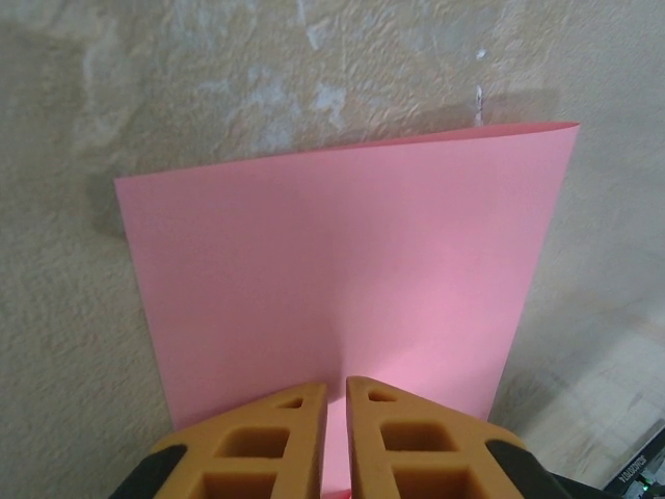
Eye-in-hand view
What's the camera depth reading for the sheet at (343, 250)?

79 mm

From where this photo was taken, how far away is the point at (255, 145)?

61 mm

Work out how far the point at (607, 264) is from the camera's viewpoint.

158 mm

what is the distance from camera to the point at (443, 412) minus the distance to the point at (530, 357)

-79 mm

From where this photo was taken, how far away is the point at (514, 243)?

112 mm

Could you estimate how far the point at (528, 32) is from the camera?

84 mm

